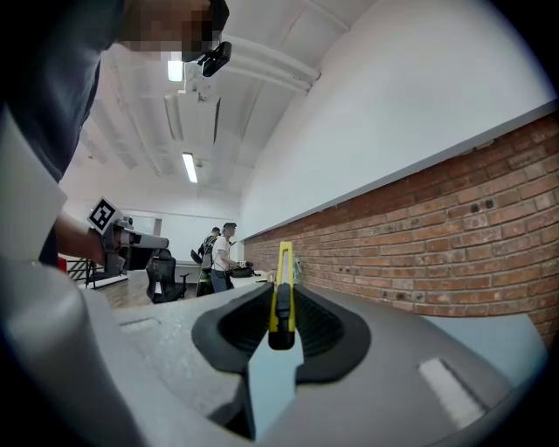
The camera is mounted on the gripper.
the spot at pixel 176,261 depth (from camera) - 283 centimeters
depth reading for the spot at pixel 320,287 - 96 centimeters
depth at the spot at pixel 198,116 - 123 centimeters
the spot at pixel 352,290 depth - 71 centimeters
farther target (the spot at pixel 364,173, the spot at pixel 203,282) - The spot at pixel 203,282
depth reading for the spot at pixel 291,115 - 137 centimeters
